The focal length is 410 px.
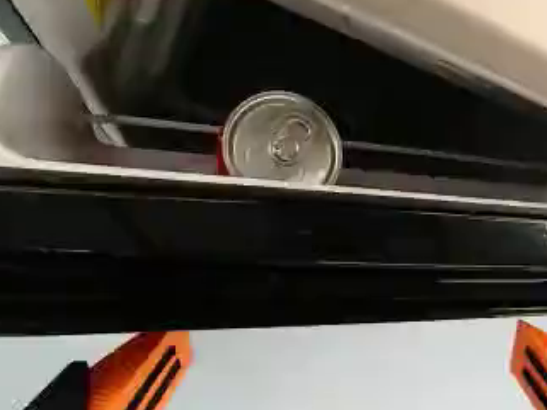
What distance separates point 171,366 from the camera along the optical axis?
0.552ft

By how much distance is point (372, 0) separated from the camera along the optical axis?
13.7 centimetres

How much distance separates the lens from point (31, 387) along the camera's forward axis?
0.774m

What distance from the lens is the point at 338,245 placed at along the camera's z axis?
0.461ft

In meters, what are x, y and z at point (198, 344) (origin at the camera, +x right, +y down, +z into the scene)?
(-0.147, 0.282, 0.843)

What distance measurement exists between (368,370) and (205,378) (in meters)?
0.357

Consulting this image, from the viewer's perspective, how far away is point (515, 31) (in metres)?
0.133

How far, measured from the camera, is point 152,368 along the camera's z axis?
0.152 m

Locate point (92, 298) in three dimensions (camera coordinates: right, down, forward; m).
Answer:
(-0.055, 0.030, 0.139)

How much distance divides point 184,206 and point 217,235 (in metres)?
0.013

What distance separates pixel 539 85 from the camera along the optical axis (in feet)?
0.473

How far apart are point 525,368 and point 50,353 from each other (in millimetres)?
821

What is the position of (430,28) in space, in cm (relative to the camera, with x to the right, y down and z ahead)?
(5.4, -6.2, 13.9)

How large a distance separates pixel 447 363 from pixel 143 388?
961 millimetres

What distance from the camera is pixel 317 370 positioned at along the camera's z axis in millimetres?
871

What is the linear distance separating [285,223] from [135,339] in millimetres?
78

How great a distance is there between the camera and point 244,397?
838 mm
